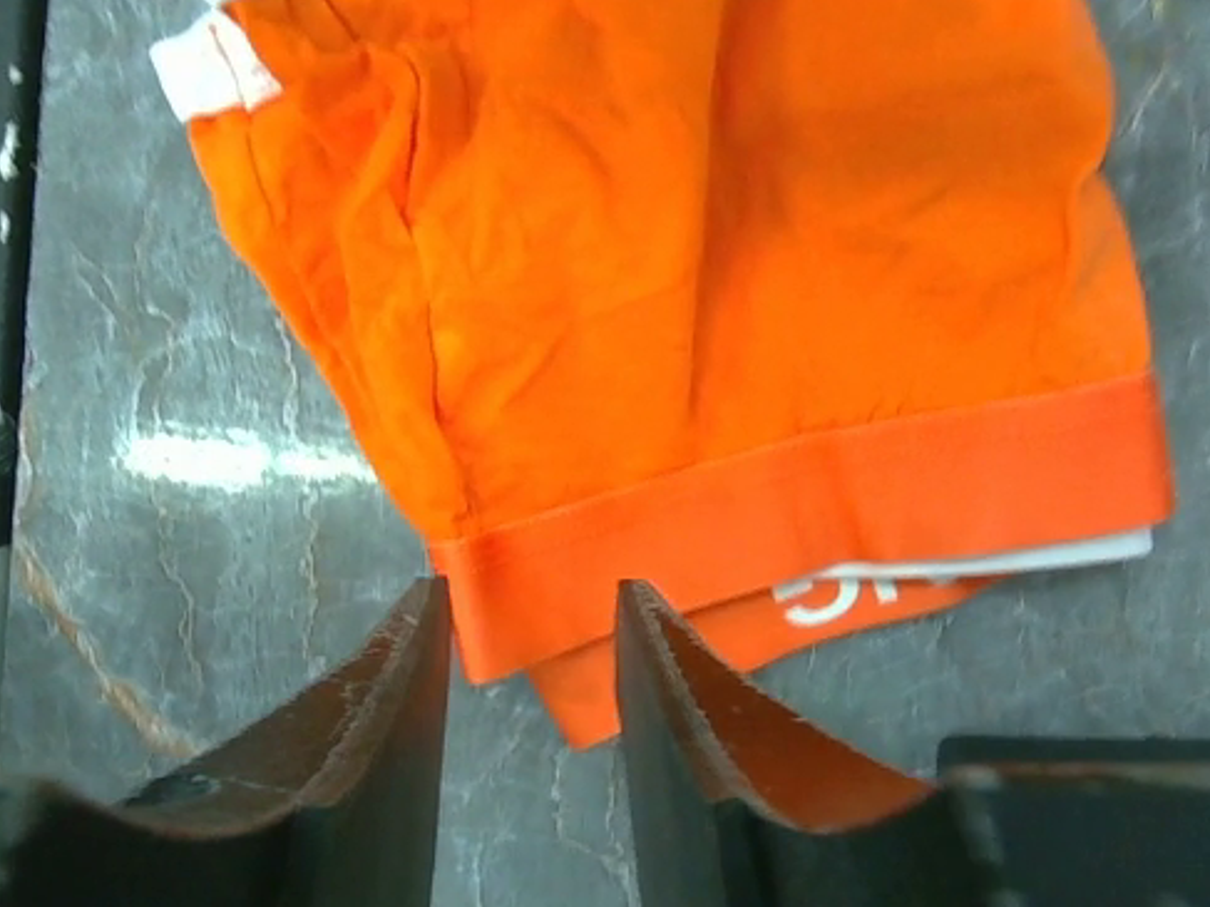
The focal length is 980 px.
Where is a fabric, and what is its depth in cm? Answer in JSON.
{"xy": [679, 219], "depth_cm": 19.3}
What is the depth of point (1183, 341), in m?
0.210
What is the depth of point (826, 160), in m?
0.201
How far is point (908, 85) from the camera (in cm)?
19.7
